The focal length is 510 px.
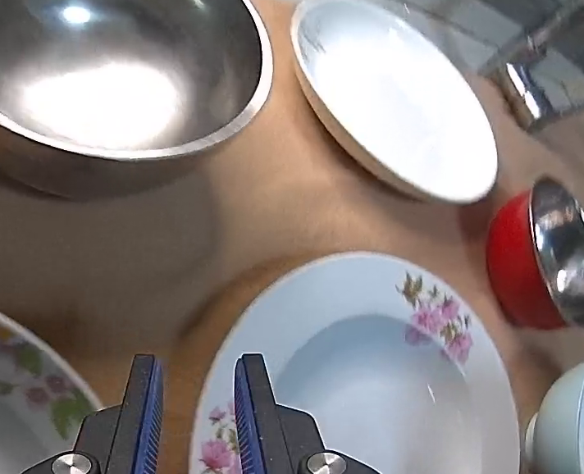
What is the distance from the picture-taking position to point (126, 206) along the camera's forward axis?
22.4 cm

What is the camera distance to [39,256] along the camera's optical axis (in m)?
0.19

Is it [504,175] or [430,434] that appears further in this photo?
[504,175]

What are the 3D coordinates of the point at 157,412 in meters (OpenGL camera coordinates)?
(-0.027, -0.037, -0.097)

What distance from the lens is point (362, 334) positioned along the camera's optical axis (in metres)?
0.25

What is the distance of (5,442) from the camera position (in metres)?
0.15

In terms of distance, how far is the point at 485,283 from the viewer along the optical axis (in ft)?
1.12

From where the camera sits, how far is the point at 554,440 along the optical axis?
27.4 cm

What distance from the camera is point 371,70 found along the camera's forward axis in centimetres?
37.7

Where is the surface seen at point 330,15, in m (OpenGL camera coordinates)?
(0.034, 0.165, -0.354)

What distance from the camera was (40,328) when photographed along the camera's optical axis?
18.3 centimetres

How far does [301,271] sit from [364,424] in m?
0.09

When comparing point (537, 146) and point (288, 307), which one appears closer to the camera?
point (288, 307)

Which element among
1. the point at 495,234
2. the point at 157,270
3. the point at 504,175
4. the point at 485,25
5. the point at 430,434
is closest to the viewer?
the point at 157,270

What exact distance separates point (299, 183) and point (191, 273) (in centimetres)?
8.9

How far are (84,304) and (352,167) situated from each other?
0.607ft

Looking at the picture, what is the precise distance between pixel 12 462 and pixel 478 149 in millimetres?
358
